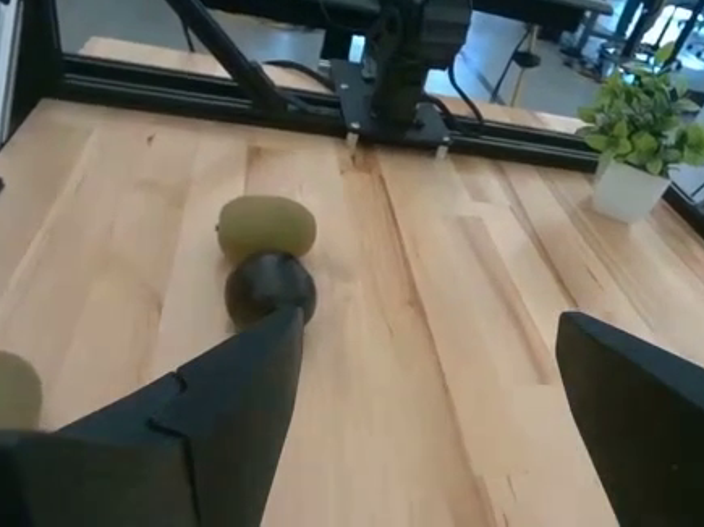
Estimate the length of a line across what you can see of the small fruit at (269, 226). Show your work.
True size ≈ 7.0 cm
Edge pixels: (217, 233), (315, 220)
Size in the image = √((315 − 217)² + (233 − 220)²) = 99 px
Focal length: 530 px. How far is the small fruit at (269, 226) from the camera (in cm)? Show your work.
Depth = focal length × true size ÷ size in the image = 530 × 7.0 ÷ 99 = 37.5 cm
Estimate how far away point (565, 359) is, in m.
0.103
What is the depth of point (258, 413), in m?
0.080
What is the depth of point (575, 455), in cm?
33.0
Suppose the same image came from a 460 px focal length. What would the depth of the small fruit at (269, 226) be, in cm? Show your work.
Depth = focal length × true size ÷ size in the image = 460 × 7.0 ÷ 99 = 32.5 cm
